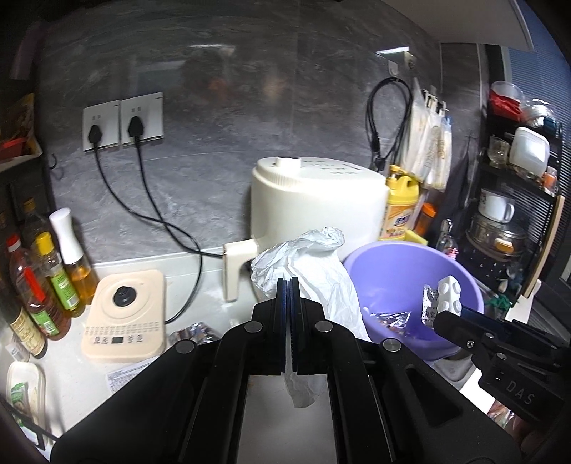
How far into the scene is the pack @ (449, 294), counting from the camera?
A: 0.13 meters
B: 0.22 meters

A

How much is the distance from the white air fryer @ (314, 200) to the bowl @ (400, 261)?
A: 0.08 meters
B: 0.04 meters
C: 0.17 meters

C

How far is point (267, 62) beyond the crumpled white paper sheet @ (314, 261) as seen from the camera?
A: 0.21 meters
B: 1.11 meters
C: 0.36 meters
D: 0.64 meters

A

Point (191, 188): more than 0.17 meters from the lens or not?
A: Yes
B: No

A

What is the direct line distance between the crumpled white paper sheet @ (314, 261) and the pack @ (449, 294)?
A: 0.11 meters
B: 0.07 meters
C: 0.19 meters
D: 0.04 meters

A

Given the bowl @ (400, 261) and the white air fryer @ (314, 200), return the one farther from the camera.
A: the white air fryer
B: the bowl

B

